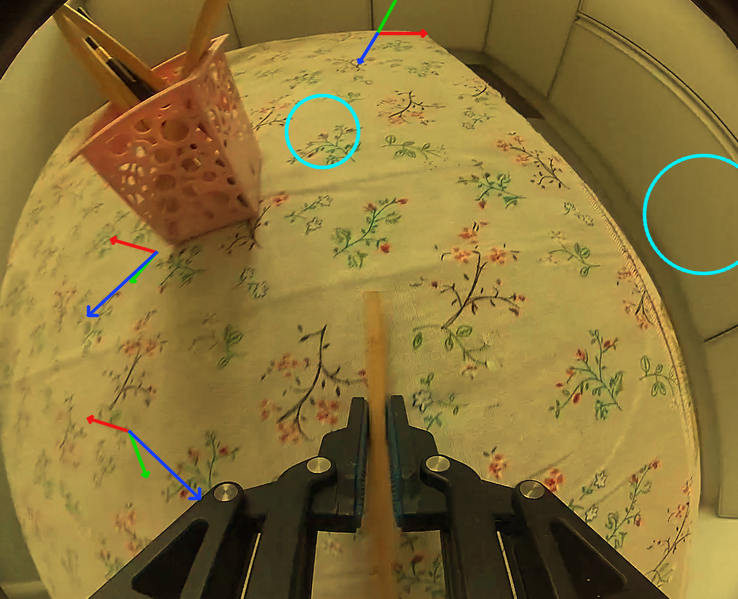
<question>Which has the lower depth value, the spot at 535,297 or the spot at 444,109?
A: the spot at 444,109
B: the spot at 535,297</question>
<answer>B</answer>
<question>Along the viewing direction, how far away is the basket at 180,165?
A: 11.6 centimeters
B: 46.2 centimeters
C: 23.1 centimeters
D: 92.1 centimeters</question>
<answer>A</answer>
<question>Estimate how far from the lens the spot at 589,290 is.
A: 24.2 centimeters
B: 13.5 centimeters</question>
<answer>B</answer>
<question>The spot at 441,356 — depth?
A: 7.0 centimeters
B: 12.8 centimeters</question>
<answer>B</answer>
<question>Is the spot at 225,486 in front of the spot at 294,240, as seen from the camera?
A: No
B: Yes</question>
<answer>B</answer>
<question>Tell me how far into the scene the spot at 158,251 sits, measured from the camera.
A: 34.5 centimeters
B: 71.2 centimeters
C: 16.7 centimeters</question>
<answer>C</answer>
